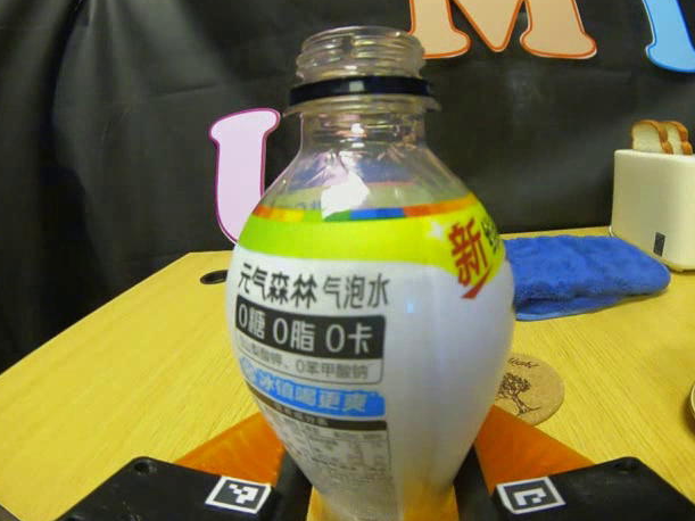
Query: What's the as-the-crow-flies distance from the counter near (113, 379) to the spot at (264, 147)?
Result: 47.5 cm.
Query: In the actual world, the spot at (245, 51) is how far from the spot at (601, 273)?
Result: 65.1 cm.
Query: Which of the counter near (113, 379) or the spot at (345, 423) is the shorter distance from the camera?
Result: The spot at (345, 423).
